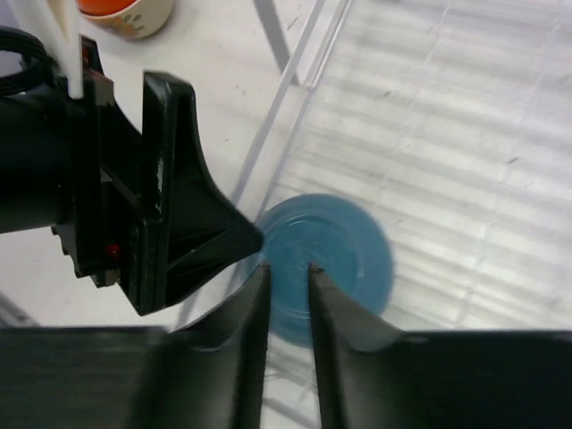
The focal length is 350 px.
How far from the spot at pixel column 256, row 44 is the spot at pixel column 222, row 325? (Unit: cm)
About 36.7 cm
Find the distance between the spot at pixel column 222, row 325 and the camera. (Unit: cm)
About 8.3 cm
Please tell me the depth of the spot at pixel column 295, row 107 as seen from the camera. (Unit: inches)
About 13.9 in
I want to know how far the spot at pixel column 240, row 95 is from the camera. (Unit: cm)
About 37.0 cm
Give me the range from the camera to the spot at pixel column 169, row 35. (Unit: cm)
About 40.8 cm
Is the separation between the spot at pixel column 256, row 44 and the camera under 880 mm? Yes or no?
Yes
